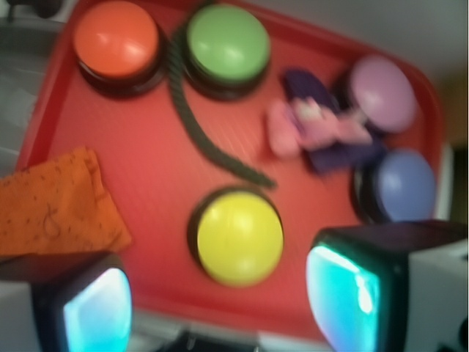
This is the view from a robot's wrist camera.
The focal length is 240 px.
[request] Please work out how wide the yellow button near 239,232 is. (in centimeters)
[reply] 7.1 centimeters
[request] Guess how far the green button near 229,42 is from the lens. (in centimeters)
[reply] 20.5 centimeters
